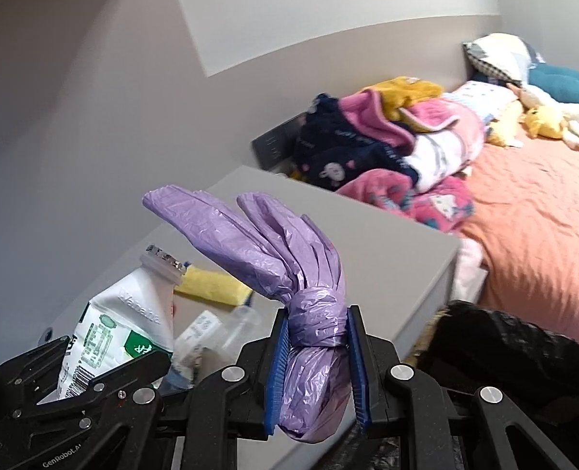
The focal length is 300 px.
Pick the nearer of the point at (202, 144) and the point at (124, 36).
The point at (124, 36).
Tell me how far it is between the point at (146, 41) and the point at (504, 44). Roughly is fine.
70 inches.
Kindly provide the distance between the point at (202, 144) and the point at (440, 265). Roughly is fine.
20 inches.
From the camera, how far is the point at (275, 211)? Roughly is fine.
5 inches.
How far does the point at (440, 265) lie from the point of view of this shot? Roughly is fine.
12 inches.
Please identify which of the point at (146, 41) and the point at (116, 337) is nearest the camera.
The point at (116, 337).
